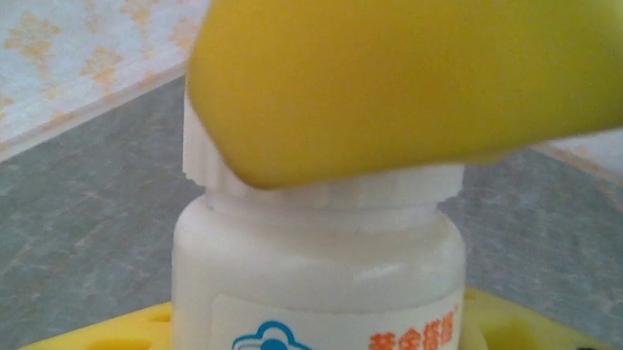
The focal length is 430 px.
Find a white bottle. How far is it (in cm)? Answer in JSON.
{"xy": [319, 292], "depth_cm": 5.5}
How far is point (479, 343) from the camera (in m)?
0.069
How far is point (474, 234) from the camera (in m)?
0.441
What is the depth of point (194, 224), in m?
0.064
